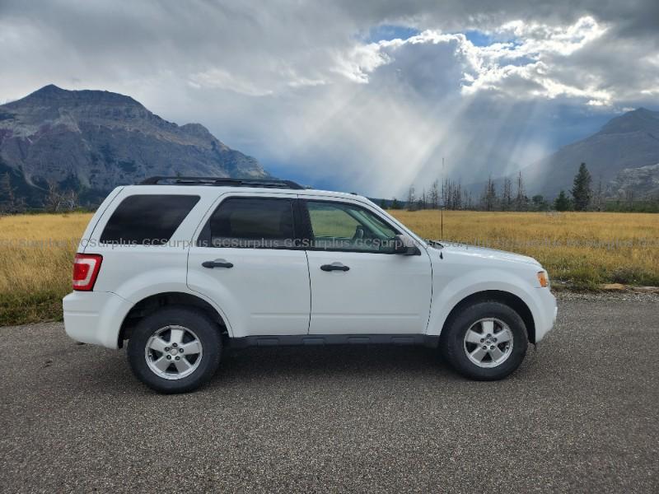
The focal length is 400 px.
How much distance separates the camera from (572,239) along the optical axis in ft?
55.3

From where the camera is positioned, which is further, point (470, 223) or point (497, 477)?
point (470, 223)

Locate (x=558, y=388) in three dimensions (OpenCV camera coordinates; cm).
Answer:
(212, 131, 367)

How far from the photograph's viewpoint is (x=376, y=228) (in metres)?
3.92

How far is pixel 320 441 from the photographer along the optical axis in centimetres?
281

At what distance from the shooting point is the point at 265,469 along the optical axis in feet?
8.23

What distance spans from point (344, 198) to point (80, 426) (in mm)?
2899

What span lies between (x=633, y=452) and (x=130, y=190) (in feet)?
14.5

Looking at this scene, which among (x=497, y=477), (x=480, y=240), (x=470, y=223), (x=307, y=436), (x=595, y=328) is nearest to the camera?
(x=497, y=477)

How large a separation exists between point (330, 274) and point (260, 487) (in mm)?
1779

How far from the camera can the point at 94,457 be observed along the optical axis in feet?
8.70

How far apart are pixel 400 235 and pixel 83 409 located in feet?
10.2

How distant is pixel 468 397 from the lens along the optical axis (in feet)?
11.5

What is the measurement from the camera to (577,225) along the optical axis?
86.1 ft

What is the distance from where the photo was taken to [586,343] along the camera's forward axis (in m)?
4.84

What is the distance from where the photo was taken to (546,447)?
2750 mm

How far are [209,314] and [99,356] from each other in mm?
1811

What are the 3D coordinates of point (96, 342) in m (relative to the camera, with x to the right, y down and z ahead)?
(-2.04, 0.84, 3.49)

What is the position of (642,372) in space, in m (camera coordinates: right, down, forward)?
(3.15, 1.26, 3.99)

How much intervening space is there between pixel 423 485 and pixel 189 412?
6.26 ft

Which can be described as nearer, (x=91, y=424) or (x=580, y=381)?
(x=91, y=424)

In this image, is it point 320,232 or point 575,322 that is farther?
point 575,322

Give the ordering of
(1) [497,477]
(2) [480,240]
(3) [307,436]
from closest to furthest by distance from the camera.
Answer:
1. (1) [497,477]
2. (3) [307,436]
3. (2) [480,240]
